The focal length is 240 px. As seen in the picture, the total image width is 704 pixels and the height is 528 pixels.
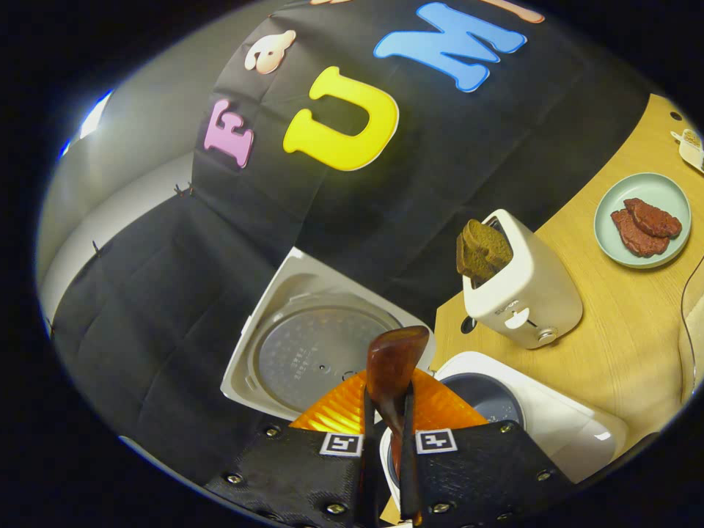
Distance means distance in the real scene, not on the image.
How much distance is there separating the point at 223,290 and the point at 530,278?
107.0cm

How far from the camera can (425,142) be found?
46.9 cm

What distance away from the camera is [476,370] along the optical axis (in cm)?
21.6

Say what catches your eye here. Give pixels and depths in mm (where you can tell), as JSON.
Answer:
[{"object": "wooden spoon", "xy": [391, 359], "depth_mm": 90}, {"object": "white toaster", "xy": [527, 281], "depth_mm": 218}, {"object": "divided tray", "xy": [697, 154]}, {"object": "pale green plate", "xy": [677, 198]}]

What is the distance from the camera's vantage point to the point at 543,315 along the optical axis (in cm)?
22.4

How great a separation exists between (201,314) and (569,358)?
121.7cm

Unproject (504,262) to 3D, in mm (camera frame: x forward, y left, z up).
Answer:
(266, -200, 3)

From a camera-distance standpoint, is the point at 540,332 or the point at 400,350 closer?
the point at 400,350

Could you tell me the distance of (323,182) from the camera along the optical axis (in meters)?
0.643

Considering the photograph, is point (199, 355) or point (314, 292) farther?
point (199, 355)

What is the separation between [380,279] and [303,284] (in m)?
0.534

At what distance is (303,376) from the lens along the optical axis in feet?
0.782

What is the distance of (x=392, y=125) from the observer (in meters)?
0.470

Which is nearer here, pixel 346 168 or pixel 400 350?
pixel 400 350

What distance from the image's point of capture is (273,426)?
6.7 centimetres

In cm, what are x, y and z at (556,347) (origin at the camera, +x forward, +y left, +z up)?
(24.8, -32.3, -15.5)

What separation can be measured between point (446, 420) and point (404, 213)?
1.923 ft

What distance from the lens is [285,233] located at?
807mm
